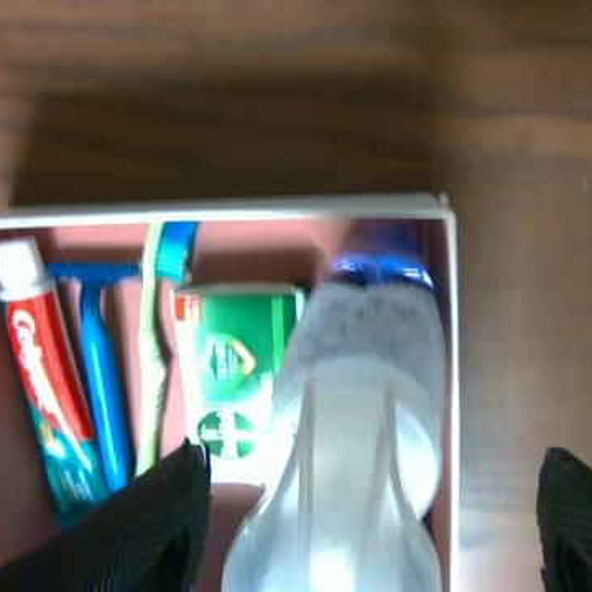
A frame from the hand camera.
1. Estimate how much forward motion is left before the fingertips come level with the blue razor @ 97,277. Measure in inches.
5.6
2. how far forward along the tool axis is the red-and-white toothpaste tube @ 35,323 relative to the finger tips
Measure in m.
0.128
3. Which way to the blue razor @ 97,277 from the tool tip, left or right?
left
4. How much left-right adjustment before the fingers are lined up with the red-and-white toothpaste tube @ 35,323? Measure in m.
left: 0.145
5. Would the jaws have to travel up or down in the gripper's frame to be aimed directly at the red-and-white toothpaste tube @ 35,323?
down
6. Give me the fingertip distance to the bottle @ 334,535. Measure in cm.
1.6
